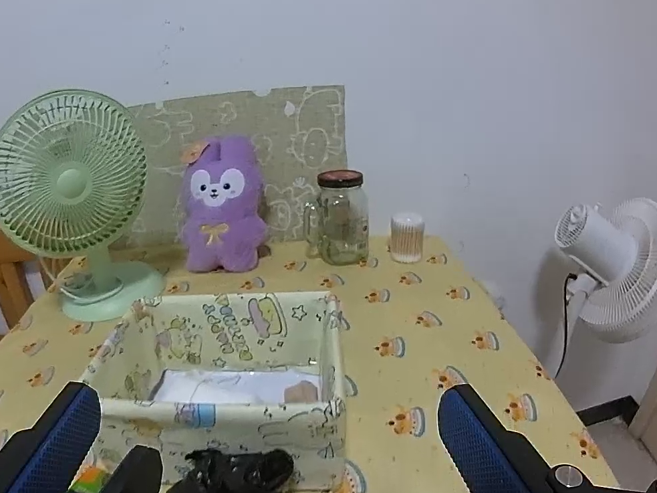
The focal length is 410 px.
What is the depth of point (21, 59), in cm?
61.2
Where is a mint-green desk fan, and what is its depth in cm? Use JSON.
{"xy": [65, 166], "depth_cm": 42.6}
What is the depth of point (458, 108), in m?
0.642
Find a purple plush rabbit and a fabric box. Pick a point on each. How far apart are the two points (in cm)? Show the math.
Purple plush rabbit: at (224, 229), depth: about 63.4 cm
Fabric box: at (188, 332), depth: about 39.8 cm
Gap in the image plane: about 12.4 cm
Depth gap = 63.4 - 39.8 = 23.6 cm
Distance = sqrt(gap in the image plane^2 + depth gap^2) = sqrt(12.4^2 + 23.6^2) = 26.7 cm
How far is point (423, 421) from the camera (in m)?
0.337
